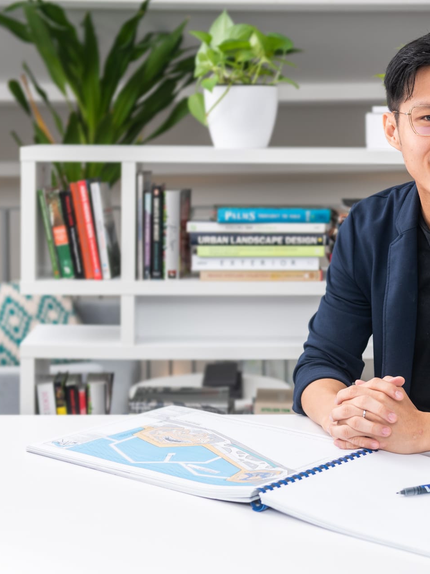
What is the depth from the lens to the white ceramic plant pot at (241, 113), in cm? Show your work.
Opposite edges: (205, 104), (278, 104)
Physical size parallel to the image plane ≈ 19.0 cm
Size in the image = 278 - 205 = 73 px
Focal length ≈ 890 px
Depth = focal length * physical size / size in the image = 890 * 19.0 / 73 = 231.6 cm
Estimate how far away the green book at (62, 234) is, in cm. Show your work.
Opposite edges: (52, 191), (67, 278)
Physical size parallel to the image plane ≈ 23.1 cm
Size in the image = sqrt((67 - 52)^2 + (278 - 191)^2) = 88 px
Depth = focal length * physical size / size in the image = 890 * 23.1 / 88 = 233.6 cm
